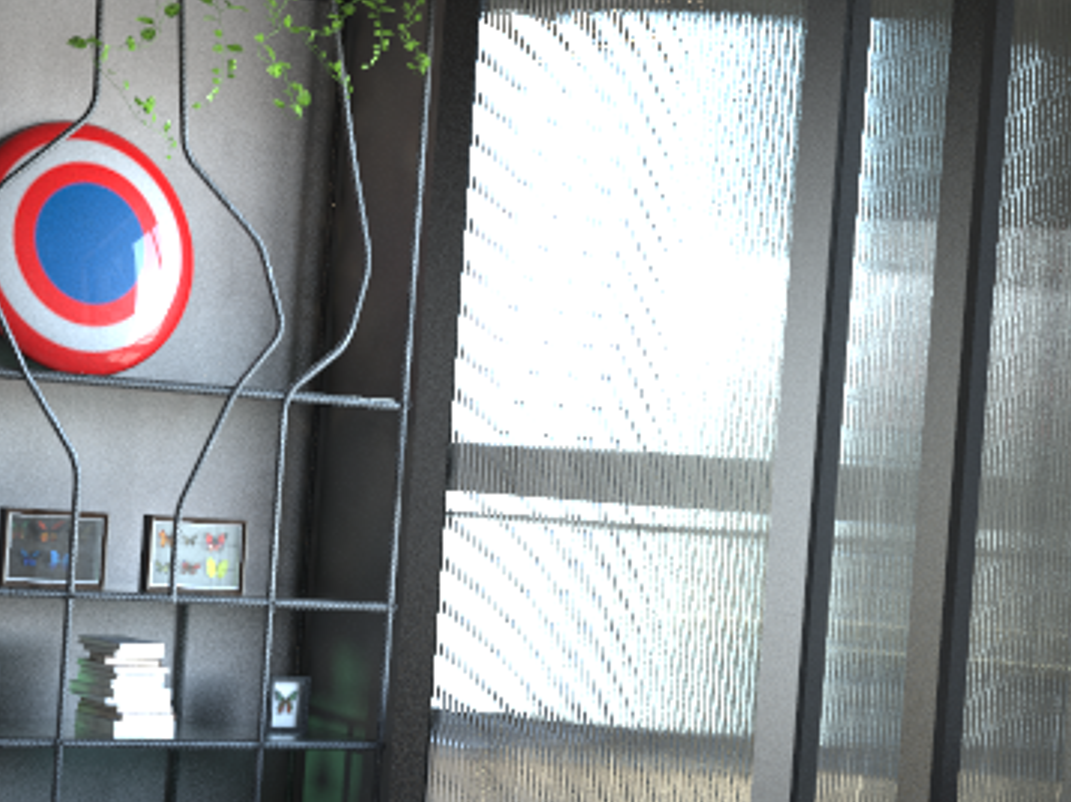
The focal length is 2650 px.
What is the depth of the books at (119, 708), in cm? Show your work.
Endpoints: (77, 706), (172, 708)
True size ≈ 26.9 cm
Size in the image = sqrt((172 - 77)^2 + (708 - 706)^2) = 95 px
Distance from the camera = focal length * true size / size in the image = 2650 * 26.9 / 95 = 750.4 cm
